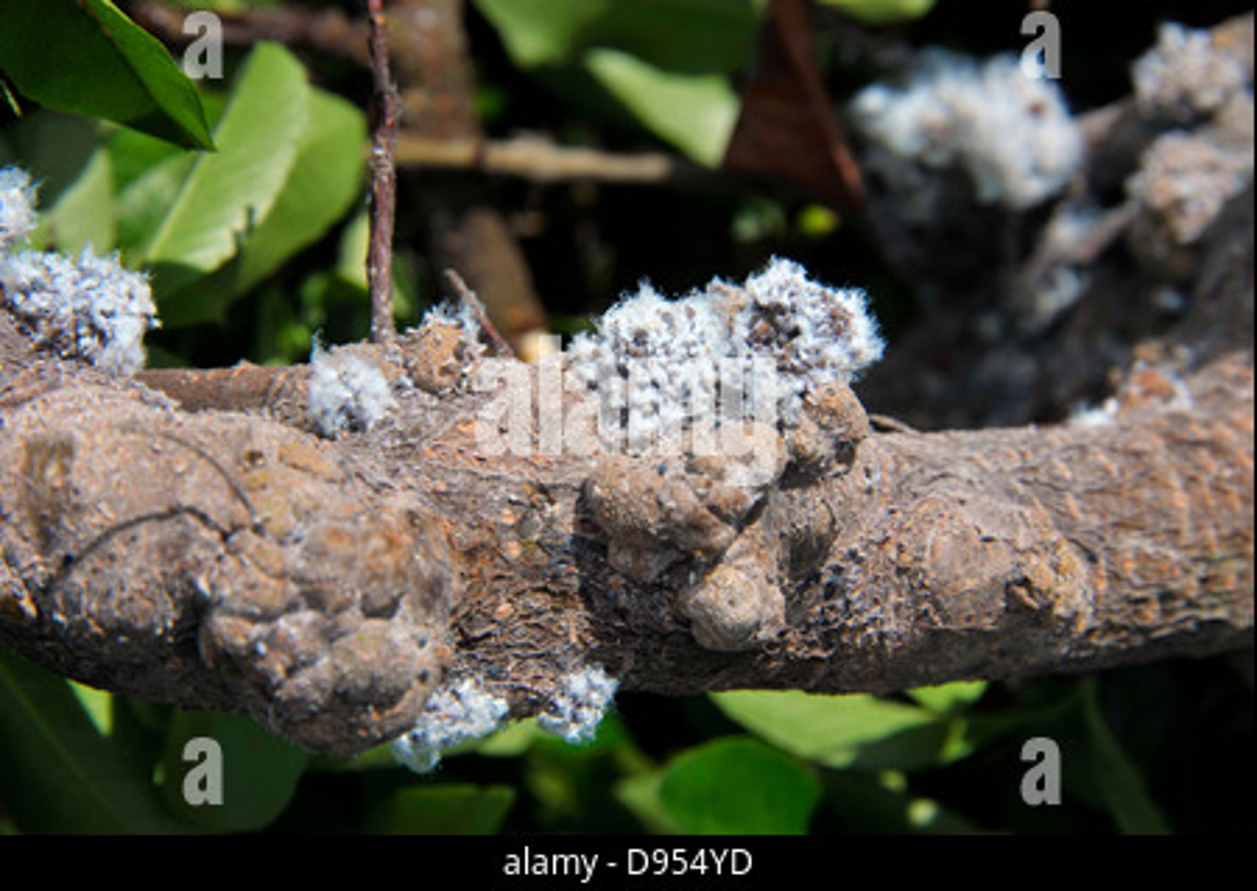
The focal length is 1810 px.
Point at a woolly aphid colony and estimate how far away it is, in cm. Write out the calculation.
Position in the image: (967, 132)
Edges: (853, 121), (1082, 141)
Size in the image = √((1082 − 853)² + (141 − 121)²) = 230 px
Physical size ≈ 2.8 cm
Depth = focal length × physical size ÷ size in the image = 1810 × 2.8 ÷ 230 = 22.0 cm
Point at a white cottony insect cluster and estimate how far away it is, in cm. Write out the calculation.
Position in the image: (724, 353)
Edges: (574, 378), (875, 325)
Size in the image = √((875 − 574)² + (378 − 325)²) = 306 px
Physical size ≈ 2.4 cm
Depth = focal length × physical size ÷ size in the image = 1810 × 2.4 ÷ 306 = 14.2 cm
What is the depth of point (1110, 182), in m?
0.23
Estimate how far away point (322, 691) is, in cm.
13.0
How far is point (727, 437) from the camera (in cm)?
13.7
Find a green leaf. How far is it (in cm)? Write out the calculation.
Position in the image: (233, 180)
Edges: (163, 319), (294, 60)
Size in the image = √((294 − 163)² + (319 − 60)²) = 290 px
Physical size ≈ 3.1 cm
Depth = focal length × physical size ÷ size in the image = 1810 × 3.1 ÷ 290 = 19.3 cm
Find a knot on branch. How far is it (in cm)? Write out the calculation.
Position in the image: (733, 518)
Edges: (632, 576), (867, 434)
Size in the image = √((867 − 632)² + (576 − 434)²) = 275 px
Physical size ≈ 2.1 cm
Depth = focal length × physical size ÷ size in the image = 1810 × 2.1 ÷ 275 = 13.8 cm
